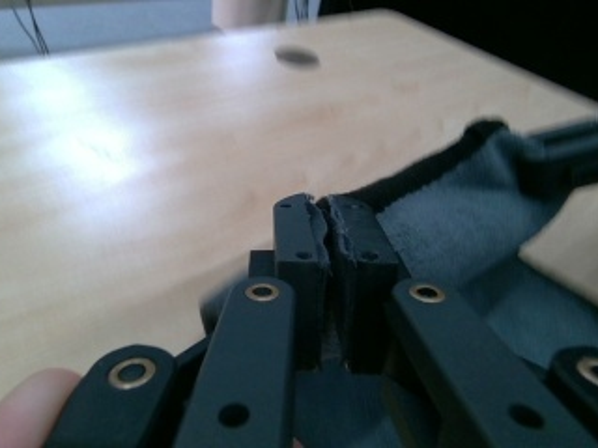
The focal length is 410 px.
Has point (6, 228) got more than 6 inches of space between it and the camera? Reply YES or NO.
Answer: YES
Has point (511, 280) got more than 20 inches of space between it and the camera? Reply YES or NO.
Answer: NO
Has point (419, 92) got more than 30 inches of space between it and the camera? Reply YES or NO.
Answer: NO
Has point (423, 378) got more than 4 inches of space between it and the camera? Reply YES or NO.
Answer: NO
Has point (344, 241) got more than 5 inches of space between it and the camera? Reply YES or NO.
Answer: NO
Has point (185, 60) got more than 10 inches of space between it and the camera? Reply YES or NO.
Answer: YES
